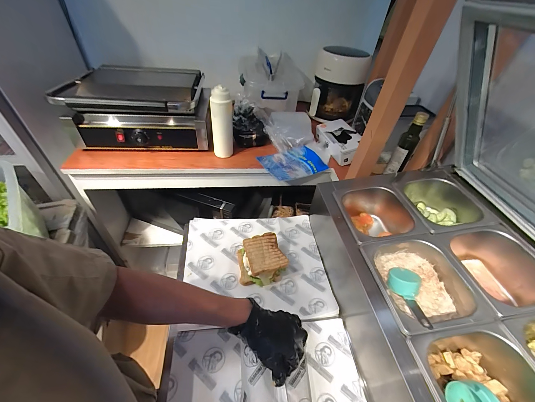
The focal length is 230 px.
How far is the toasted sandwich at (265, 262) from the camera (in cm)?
58.2
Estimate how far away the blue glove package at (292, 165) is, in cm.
81.3
